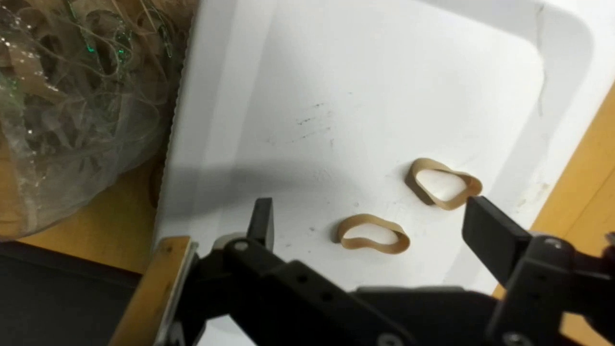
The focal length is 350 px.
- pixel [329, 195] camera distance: 0.252 m
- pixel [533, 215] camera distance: 0.272 m
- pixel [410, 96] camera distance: 0.232 m
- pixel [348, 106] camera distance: 0.231 m
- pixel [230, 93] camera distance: 0.219 m
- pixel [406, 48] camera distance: 0.221 m
